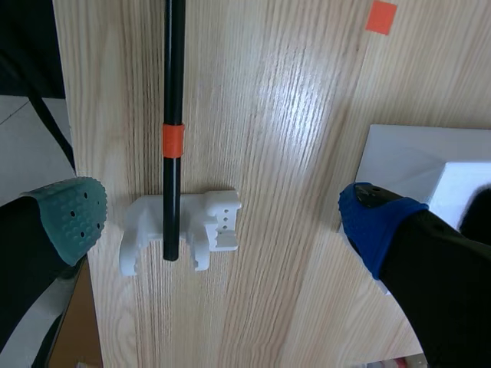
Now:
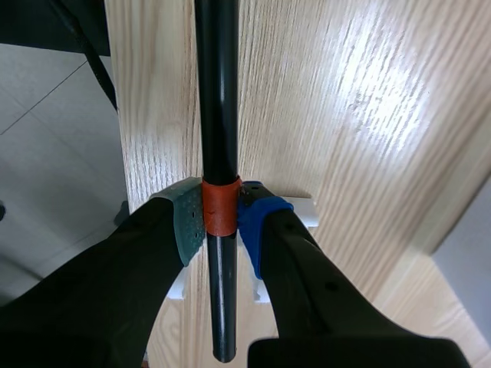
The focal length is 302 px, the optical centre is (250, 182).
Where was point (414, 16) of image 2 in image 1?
[282, 51]
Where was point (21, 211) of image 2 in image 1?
out of view
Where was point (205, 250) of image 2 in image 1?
[153, 248]
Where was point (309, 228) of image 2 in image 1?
[238, 215]
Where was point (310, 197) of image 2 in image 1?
[233, 189]
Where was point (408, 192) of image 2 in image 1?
[308, 178]
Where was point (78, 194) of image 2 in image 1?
hidden
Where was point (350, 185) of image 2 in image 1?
[263, 177]
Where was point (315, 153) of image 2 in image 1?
[232, 153]
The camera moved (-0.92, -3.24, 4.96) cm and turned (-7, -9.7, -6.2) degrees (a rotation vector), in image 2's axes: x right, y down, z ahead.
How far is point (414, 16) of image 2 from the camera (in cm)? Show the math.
In image 1: (282, 51)
Lens distortion: small
Corrected for the turn = (282, 51) rotated by (7, 9.7, 6.2) degrees = (357, 6)
Parallax in x = 357 - 414 = -57 px
Pixels from centre = 357 - 250 = 107 px
Depth = (focal length × move right - pixels from centre × move ahead) / parallax = (302 × (-0.92) - 107 × 4.96) / (-57) = (-277.84 - 530.72) / (-57) = -808.56 / (-57) = 14.2 cm
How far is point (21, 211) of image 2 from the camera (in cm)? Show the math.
In image 1: out of view, so can't triangulate
Estimated depth ≈ 114.4 cm
